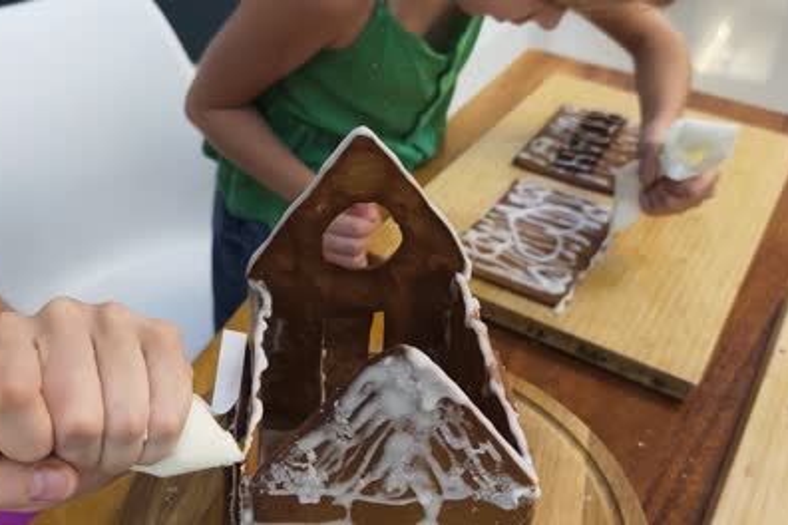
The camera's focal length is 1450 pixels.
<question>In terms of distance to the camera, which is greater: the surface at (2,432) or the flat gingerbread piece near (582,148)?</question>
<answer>The flat gingerbread piece near (582,148).</answer>
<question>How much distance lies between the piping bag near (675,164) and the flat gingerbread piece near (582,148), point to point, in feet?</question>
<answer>Around 0.5 feet.</answer>
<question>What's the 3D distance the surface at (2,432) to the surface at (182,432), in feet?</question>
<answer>Around 0.3 feet.</answer>
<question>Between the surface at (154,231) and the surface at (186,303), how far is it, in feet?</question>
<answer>Around 0.3 feet.</answer>
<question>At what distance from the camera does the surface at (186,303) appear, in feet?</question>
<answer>Around 5.0 feet.</answer>
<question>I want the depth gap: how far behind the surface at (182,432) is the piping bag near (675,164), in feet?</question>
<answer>Around 1.4 feet.</answer>
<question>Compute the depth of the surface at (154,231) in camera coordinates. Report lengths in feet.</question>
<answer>Around 5.2 feet.</answer>
